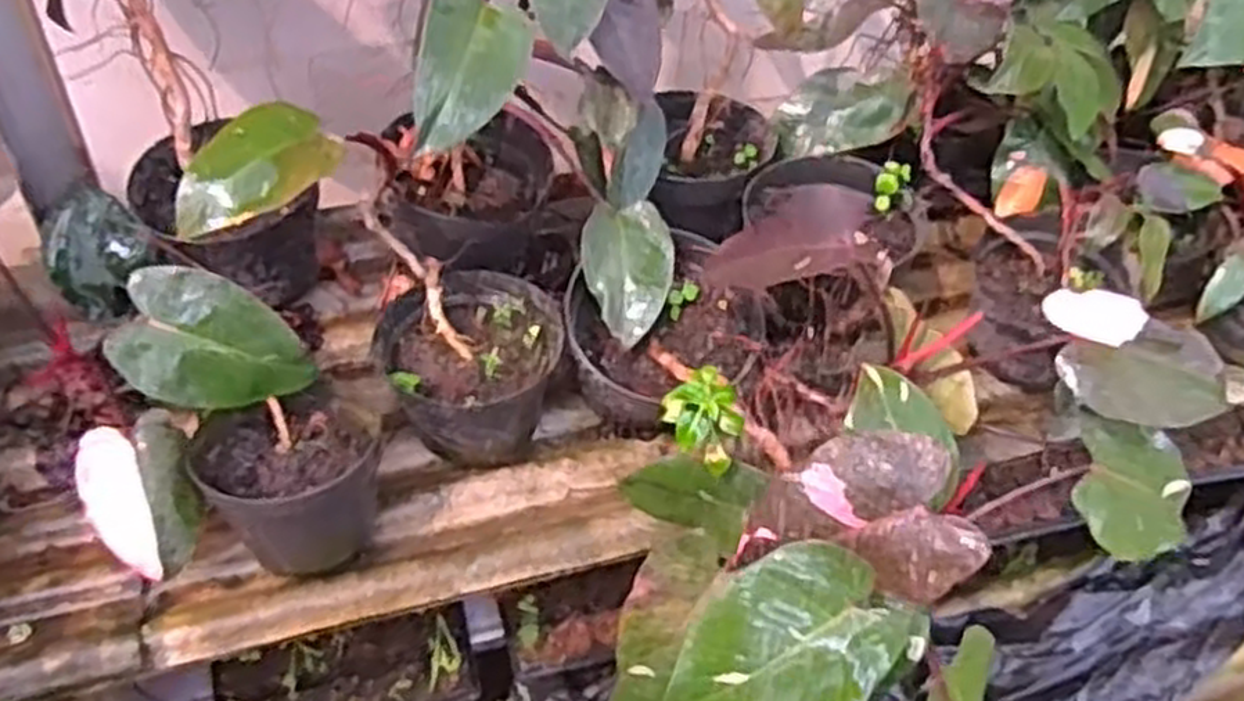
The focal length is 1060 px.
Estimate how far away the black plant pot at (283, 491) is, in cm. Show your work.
Edge pixels: (185, 464), (380, 464)
Real span ≈ 17.7 cm
Span in the image = 380 − 185 = 195 px
Depth = focal length × real span ÷ span in the image = 1060 × 17.7 ÷ 195 = 96.2 cm
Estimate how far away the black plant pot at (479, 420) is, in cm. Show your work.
Edge pixels: (467, 270), (467, 467)
Real span ≈ 19.4 cm
Span in the image = 467 − 270 = 197 px
Depth = focal length × real span ÷ span in the image = 1060 × 19.4 ÷ 197 = 104.4 cm
